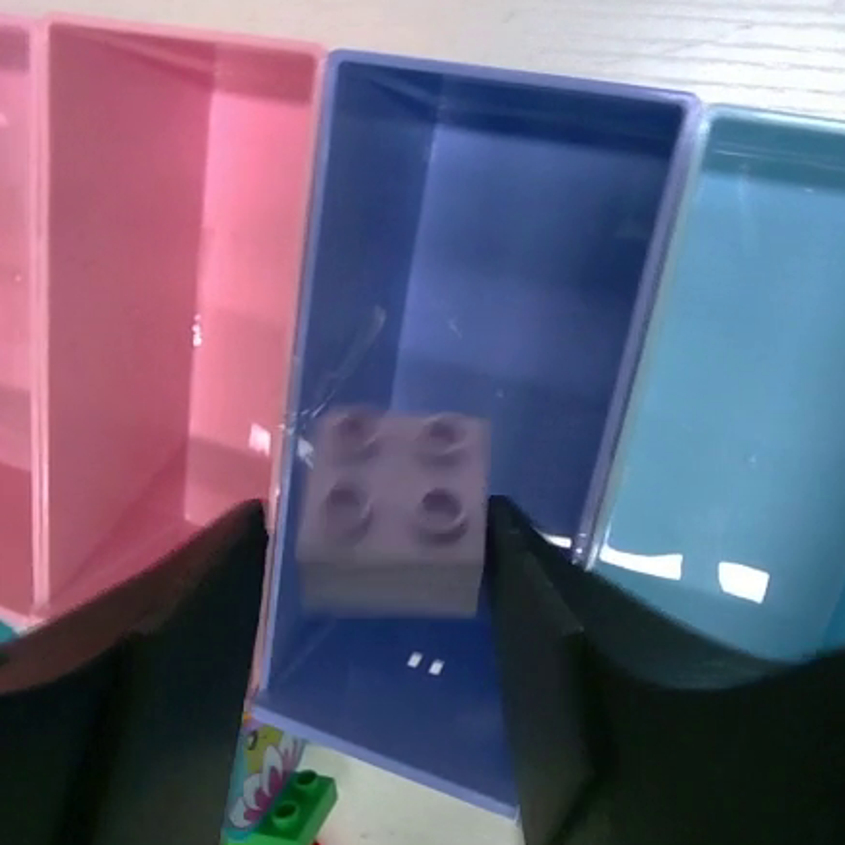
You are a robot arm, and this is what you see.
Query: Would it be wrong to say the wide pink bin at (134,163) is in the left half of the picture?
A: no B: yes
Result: A: no
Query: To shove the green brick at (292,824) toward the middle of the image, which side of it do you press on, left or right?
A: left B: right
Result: A: left
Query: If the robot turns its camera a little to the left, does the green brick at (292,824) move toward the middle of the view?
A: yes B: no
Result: A: yes
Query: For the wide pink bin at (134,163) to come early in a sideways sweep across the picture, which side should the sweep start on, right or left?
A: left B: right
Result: A: left
